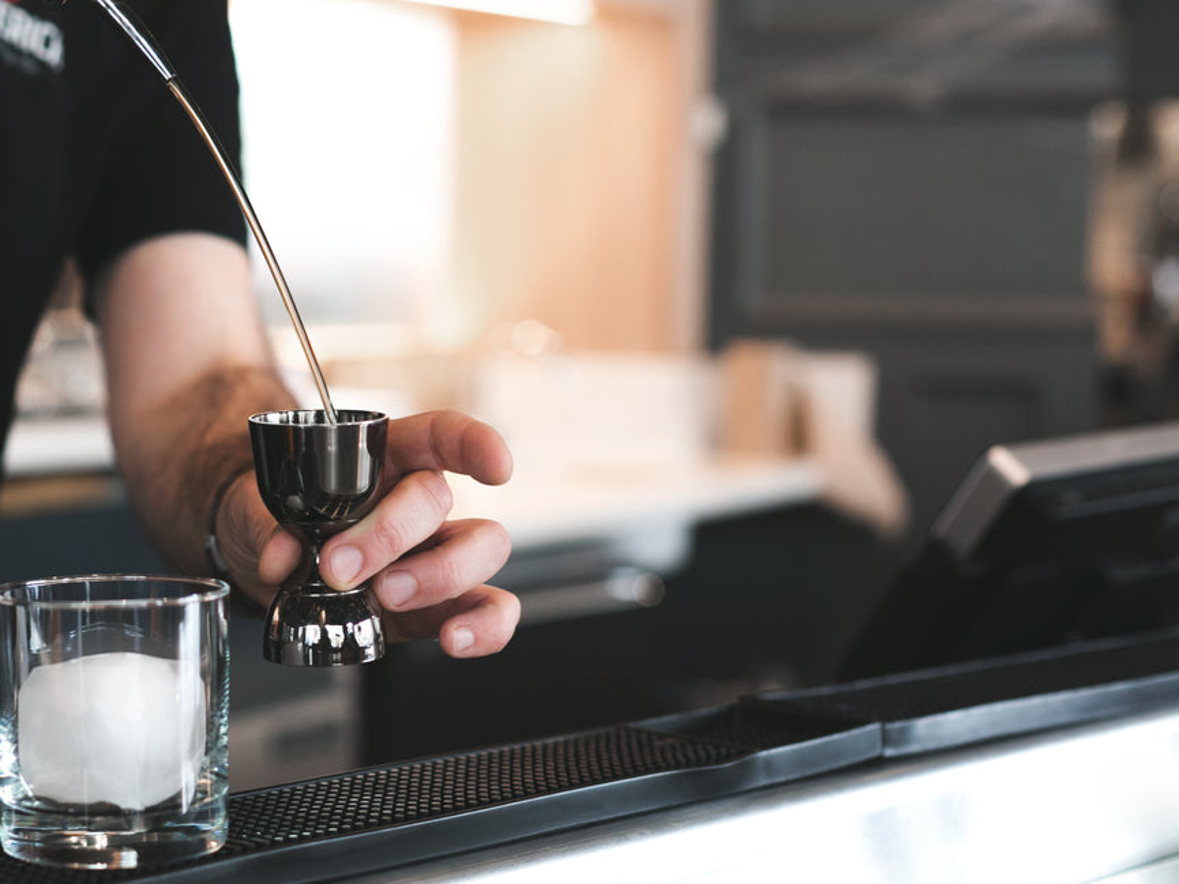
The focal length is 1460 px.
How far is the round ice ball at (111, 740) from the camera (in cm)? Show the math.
Endpoints: (17, 731), (205, 731)
Real size ≈ 5.9 cm
Size in the image = 205 - 17 = 188 px
Depth = focal length · real size / size in the image = 1460 · 5.9 / 188 = 45.8 cm
